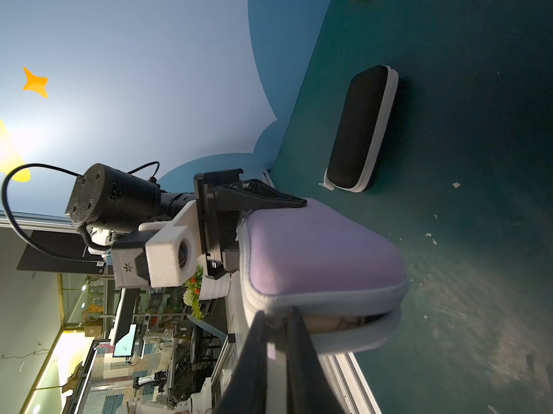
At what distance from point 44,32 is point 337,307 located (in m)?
0.769

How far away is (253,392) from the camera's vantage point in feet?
0.202

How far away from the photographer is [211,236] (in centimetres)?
21.2

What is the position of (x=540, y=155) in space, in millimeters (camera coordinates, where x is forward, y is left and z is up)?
(197, -220, 41)

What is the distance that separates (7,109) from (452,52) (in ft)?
2.990

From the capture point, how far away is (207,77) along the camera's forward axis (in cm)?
61.0

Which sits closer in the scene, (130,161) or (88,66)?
(88,66)

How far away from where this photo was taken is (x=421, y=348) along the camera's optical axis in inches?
10.51

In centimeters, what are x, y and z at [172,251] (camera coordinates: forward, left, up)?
(13.9, 6.2, -2.4)

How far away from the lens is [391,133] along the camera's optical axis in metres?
0.334

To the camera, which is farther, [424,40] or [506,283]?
[424,40]

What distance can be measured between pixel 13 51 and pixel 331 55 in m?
0.709

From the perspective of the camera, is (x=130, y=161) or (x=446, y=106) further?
(x=130, y=161)

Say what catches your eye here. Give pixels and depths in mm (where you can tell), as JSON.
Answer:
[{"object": "black sleeve", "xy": [360, 128], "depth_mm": 338}, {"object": "lilac shell", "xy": [317, 250]}]

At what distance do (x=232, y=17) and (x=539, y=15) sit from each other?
561 millimetres

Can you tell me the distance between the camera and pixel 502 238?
0.702ft

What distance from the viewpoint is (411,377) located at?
0.273 metres

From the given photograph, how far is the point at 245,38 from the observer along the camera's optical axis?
581mm
